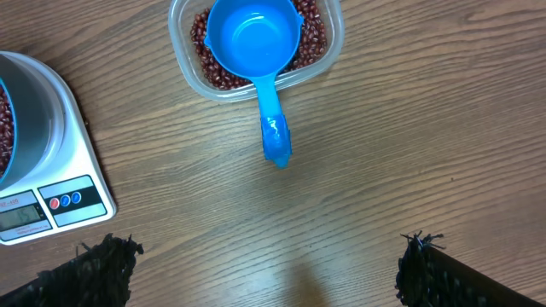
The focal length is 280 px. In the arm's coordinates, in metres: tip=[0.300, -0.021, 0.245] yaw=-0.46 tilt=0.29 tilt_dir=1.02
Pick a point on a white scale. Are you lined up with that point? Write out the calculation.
White scale: at (60, 200)
Spot straight below the gripper: (267, 162)
Error right in the picture ≈ -0.253 m
Error up in the picture ≈ -0.059 m
Picture right, in the arm's axes = (cos(yaw), sin(yaw)) = (cos(-0.46), sin(-0.46)) = (0.896, -0.444)
Picture up, in the arm's axes = (-sin(yaw), cos(yaw)) = (0.444, 0.896)
Move = error right * picture right + error up * picture up = -0.253 * (0.896, -0.444) + (-0.059) * (0.444, 0.896) = (-0.253, 0.059) m
New position = tip + move = (0.300, -0.021) + (-0.253, 0.059) = (0.047, 0.038) m
Length of the move = sqrt((-0.253)^2 + 0.059^2) = 0.260 m
Lined up (within 0.02 m)? 0.260 >= 0.02, so no
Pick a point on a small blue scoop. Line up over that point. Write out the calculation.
Small blue scoop: at (254, 26)
Spot straight below the gripper: (267, 162)
Error right in the picture ≈ -0.013 m
Error up in the picture ≈ 0.139 m
Picture right, in the arm's axes = (cos(yaw), sin(yaw)) = (cos(-0.46), sin(-0.46)) = (0.896, -0.444)
Picture up, in the arm's axes = (-sin(yaw), cos(yaw)) = (0.444, 0.896)
Move = error right * picture right + error up * picture up = -0.013 * (0.896, -0.444) + 0.139 * (0.444, 0.896) = (0.050, 0.130) m
New position = tip + move = (0.300, -0.021) + (0.050, 0.130) = (0.350, 0.109) m
Length of the move = sqrt(0.050^2 + 0.130^2) = 0.139 m
Lined up before the move (within 0.02 m)? 0.139 >= 0.02, so no
